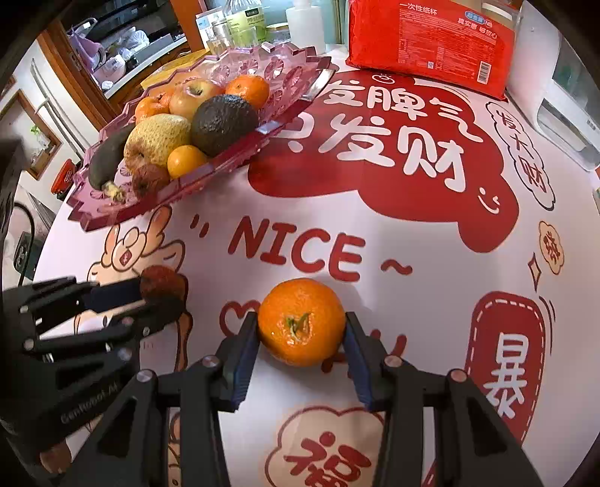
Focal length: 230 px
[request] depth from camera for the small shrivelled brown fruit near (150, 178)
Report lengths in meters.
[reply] Roughly 0.137 m
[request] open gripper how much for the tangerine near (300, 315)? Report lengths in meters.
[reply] Roughly 0.042 m
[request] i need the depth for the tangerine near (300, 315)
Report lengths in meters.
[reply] Roughly 0.099 m
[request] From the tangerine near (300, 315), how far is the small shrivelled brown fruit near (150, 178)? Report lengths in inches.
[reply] Roughly 5.7 in
